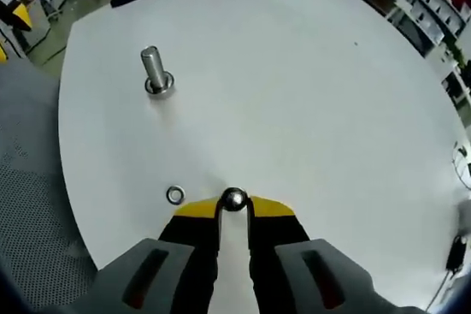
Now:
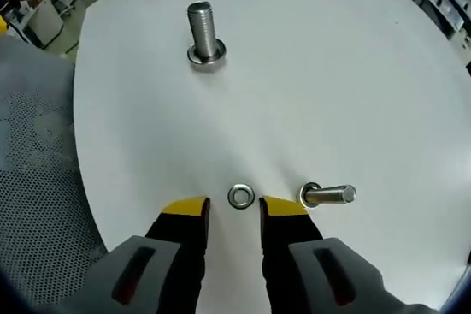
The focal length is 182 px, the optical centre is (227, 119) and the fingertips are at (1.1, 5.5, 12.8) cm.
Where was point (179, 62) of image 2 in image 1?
[141, 90]
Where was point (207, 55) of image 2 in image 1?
[159, 86]
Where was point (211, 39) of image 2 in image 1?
[161, 75]
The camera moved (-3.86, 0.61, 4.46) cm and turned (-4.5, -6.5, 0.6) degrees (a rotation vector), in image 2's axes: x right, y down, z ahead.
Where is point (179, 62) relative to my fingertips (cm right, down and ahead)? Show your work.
Match in image 1: (141, 90)
Lens distortion: small
With the camera's turn undone = (141, 90) rotated by (4.5, 6.5, -0.6) degrees = (164, 78)
Shift in y = 78 − 62 = 16 px
Pixels from centre = 78 − 119 = -41 px
Depth = (focal length × move down − pixels from centre × move ahead) ÷ shift = (182 × 0.61 − (-41) × 4.46) ÷ 16 = (111.02 − (-182.86)) ÷ 16 = 293.88 ÷ 16 = 18.4 cm
Right of the camera ≈ -5.2 cm
Down from the camera ≈ -6.0 cm
Offset = (right, down, depth) − fingertips = (-5.2, -6.0, 18.4) − (1.1, 5.5, 12.8) = (-6.3, -11.5, 5.6) cm
Between the fingers? no
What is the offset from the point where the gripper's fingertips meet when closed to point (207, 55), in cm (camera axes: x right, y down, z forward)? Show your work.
Match in image 1: (159, 86)
Lens distortion: too large to triangulate
Depth ≈ 15.9 cm
Right of the camera ≈ -1.9 cm
Down from the camera ≈ -5.9 cm
Offset = (right, down, depth) − fingertips = (-1.9, -5.9, 15.9) − (1.1, 5.5, 12.8) = (-3.0, -11.4, 3.1) cm
Between the fingers? no
